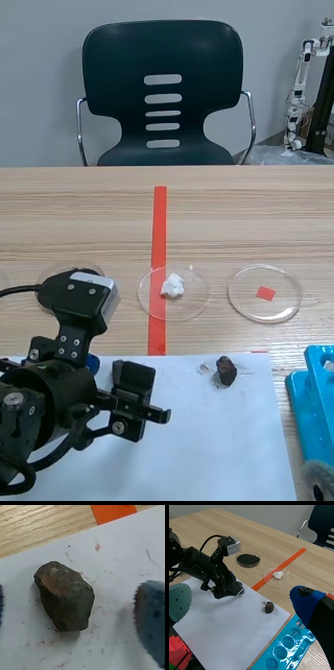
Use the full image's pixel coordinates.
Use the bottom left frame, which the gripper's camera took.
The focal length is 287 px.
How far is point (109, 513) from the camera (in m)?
0.13
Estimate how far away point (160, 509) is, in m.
0.13
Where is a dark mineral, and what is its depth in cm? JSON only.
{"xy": [65, 596], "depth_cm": 10.1}
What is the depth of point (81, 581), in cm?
10.8
